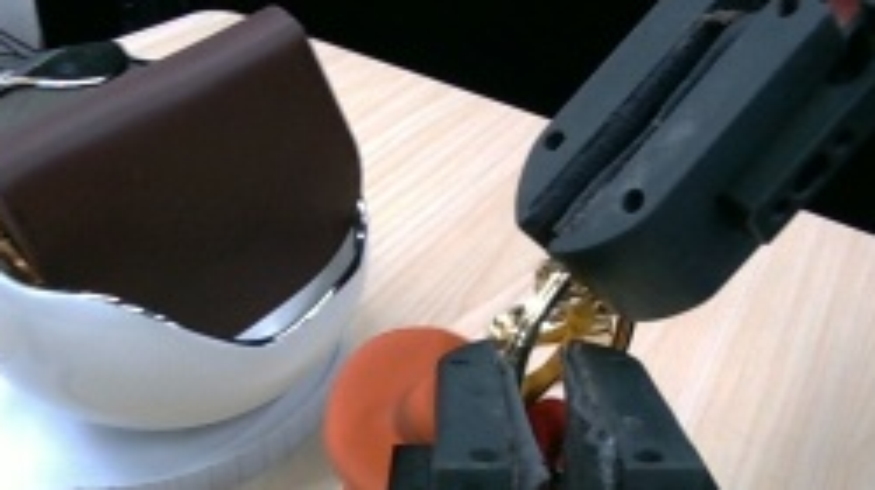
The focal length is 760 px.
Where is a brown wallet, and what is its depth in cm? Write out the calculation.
Pixel: (169, 183)
Edges: (14, 248), (350, 140)
Size in pixels = sqrt((350 - 14)^2 + (248 - 140)^2) = 353 px
Physical size: about 10.4 cm
Distance = focal length * physical size / size in pixels = 760 * 10.4 / 353 = 22.4 cm
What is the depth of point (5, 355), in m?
0.212
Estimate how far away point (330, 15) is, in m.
1.219
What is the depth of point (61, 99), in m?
0.221
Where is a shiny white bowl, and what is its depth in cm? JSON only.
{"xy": [124, 369], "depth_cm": 21.0}
